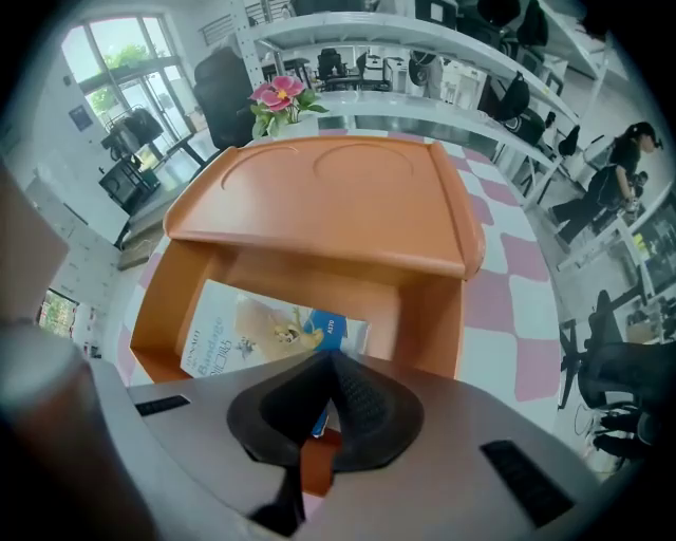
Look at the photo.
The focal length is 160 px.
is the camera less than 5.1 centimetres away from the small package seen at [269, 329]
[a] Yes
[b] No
[b]

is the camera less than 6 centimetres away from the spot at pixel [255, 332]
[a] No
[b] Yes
[a]

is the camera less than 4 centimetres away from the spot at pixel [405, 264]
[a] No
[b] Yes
[a]

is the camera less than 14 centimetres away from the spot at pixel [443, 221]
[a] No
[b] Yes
[b]

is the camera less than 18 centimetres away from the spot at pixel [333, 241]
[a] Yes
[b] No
[a]

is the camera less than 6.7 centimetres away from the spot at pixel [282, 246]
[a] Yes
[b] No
[b]

